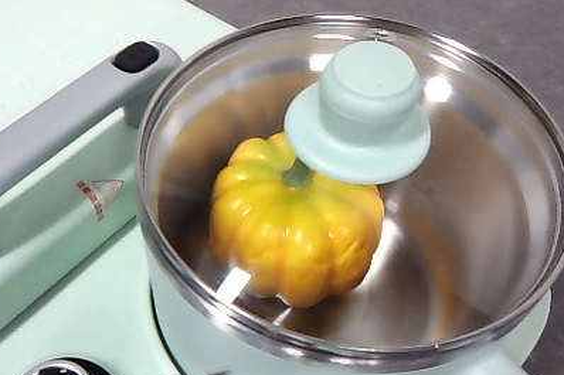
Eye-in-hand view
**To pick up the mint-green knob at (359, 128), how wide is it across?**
~42 millimeters

